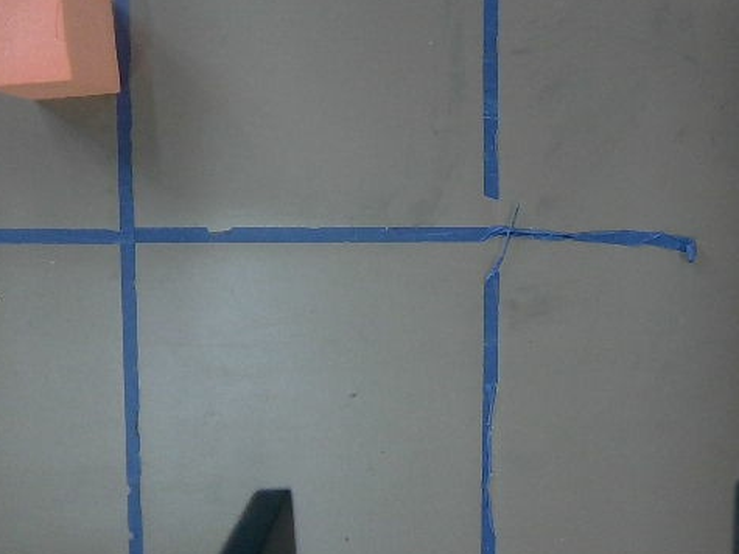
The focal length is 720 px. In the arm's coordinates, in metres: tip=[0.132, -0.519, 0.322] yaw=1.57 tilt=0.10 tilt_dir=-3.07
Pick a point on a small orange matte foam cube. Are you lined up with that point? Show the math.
Small orange matte foam cube: pixel (41, 36)
Spot straight below the gripper: (482, 326)
Error right in the picture ≈ -0.254 m
Error up in the picture ≈ 0.184 m
Picture right, in the arm's axes = (cos(yaw), sin(yaw)) = (cos(1.57), sin(1.57)) = (0.001, 1.000)
Picture up, in the arm's axes = (-sin(yaw), cos(yaw)) = (-1.000, 0.001)
Move = error right * picture right + error up * picture up = -0.254 * (0.001, 1.000) + 0.184 * (-1.000, 0.001) = (-0.184, -0.254) m
New position = tip + move = (0.132, -0.519) + (-0.184, -0.254) = (-0.052, -0.773) m
Length of the move = sqrt((-0.184)^2 + (-0.254)^2) = 0.314 m
Lined up (within 0.02 m)? 0.314 >= 0.02, so no
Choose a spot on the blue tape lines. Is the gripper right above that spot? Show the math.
Blue tape lines: pixel (492, 53)
Spot straight below the gripper: (482, 326)
Error right in the picture ≈ 0.011 m
Error up in the picture ≈ 0.180 m
Picture right, in the arm's axes = (cos(yaw), sin(yaw)) = (cos(1.57), sin(1.57)) = (0.001, 1.000)
Picture up, in the arm's axes = (-sin(yaw), cos(yaw)) = (-1.000, 0.001)
Move = error right * picture right + error up * picture up = 0.011 * (0.001, 1.000) + 0.180 * (-1.000, 0.001) = (-0.180, 0.011) m
New position = tip + move = (0.132, -0.519) + (-0.180, 0.011) = (-0.048, -0.508) m
Length of the move = sqrt((-0.180)^2 + 0.011^2) = 0.180 m
Lined up (within 0.02 m)? 0.180 >= 0.02, so no
